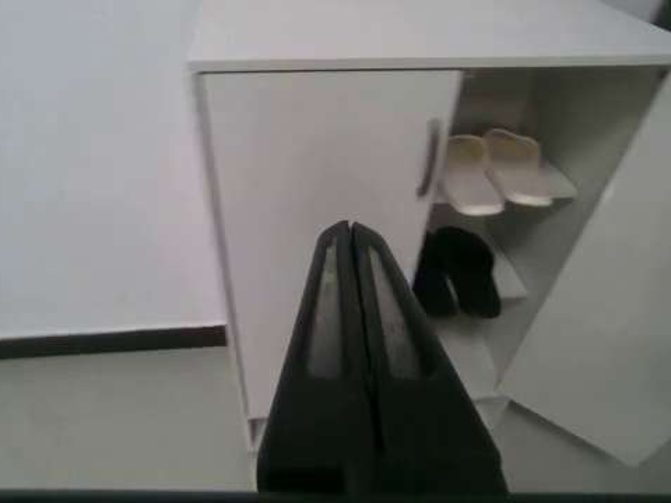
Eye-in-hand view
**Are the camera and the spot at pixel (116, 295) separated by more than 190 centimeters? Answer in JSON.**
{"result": false}

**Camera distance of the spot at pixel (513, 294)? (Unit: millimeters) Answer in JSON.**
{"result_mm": 839}

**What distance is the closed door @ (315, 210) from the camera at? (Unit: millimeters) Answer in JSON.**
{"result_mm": 542}

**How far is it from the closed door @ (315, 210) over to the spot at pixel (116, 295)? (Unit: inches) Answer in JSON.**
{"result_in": 25.8}

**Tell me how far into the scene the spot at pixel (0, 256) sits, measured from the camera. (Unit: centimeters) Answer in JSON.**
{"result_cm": 87.6}

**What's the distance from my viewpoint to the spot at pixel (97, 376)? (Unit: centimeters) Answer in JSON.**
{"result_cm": 105.1}

